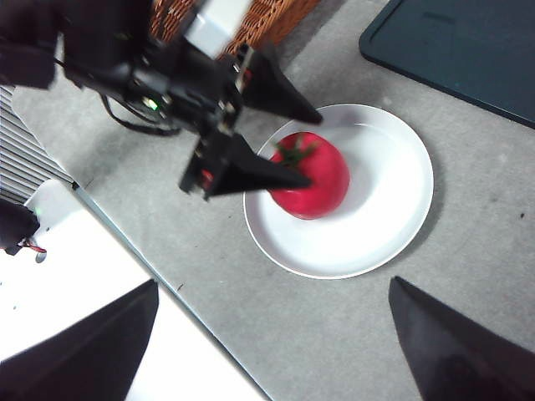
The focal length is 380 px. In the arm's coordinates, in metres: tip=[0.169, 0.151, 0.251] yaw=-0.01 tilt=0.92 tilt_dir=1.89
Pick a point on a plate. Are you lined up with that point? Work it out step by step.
Plate: pixel (385, 209)
Spot straight below the gripper: (381, 357)
Error right in the picture: about 0.022 m
Error up in the picture: about 0.127 m
Picture right, in the arm's axes = (cos(yaw), sin(yaw)) = (cos(-0.01), sin(-0.01)) = (1.000, -0.010)
Picture up, in the arm's axes = (-sin(yaw), cos(yaw)) = (0.010, 1.000)
Move = error right * picture right + error up * picture up = 0.022 * (1.000, -0.010) + 0.127 * (0.010, 1.000) = (0.023, 0.127) m
New position = tip + move = (0.169, 0.151) + (0.023, 0.127) = (0.192, 0.278) m
Length of the move = sqrt(0.023^2 + 0.127^2) = 0.129 m
Lined up (within 0.02 m)? 0.129 >= 0.02, so no
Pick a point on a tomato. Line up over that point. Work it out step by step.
Tomato: pixel (322, 180)
Spot straight below the gripper: (381, 357)
Error right in the picture: about -0.022 m
Error up in the picture: about 0.137 m
Picture right, in the arm's axes = (cos(yaw), sin(yaw)) = (cos(-0.01), sin(-0.01)) = (1.000, -0.010)
Picture up, in the arm's axes = (-sin(yaw), cos(yaw)) = (0.010, 1.000)
Move = error right * picture right + error up * picture up = -0.022 * (1.000, -0.010) + 0.137 * (0.010, 1.000) = (-0.021, 0.137) m
New position = tip + move = (0.169, 0.151) + (-0.021, 0.137) = (0.148, 0.288) m
Length of the move = sqrt((-0.021)^2 + 0.137^2) = 0.139 m
Lined up before the move (within 0.02 m)? 0.139 >= 0.02, so no
